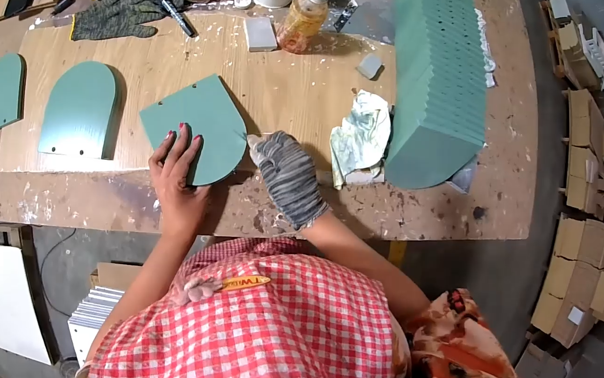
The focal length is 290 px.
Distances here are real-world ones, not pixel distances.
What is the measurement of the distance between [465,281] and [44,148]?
241.1 cm

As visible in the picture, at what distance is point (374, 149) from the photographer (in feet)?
1.555

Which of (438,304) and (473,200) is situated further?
(473,200)

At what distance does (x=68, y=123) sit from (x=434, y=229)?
0.765 m

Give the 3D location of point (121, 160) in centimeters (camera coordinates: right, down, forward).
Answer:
(-29.9, -5.4, 41.0)

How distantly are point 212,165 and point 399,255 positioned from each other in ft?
4.923

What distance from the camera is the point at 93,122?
0.373 m

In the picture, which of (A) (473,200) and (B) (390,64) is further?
(A) (473,200)

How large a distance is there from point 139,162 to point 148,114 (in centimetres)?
8.2

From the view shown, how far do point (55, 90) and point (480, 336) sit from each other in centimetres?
71.9

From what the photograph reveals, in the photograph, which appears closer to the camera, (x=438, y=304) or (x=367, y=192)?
(x=438, y=304)

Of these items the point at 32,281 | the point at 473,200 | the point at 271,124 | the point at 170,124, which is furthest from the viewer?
the point at 32,281

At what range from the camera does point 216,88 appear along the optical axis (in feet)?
1.426

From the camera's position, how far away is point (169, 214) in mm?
375

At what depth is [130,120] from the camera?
0.415 metres

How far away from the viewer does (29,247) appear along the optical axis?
3.249ft

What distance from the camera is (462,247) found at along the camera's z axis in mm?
1759

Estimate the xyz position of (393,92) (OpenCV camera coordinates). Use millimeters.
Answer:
(189, -199, 546)

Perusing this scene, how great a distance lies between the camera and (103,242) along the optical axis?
1.116 metres

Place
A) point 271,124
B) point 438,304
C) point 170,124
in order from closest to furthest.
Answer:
point 438,304 → point 170,124 → point 271,124

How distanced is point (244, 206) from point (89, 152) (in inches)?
11.29

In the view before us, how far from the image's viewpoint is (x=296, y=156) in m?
0.377

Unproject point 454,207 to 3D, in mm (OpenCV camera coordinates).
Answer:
(369, 36, 624)
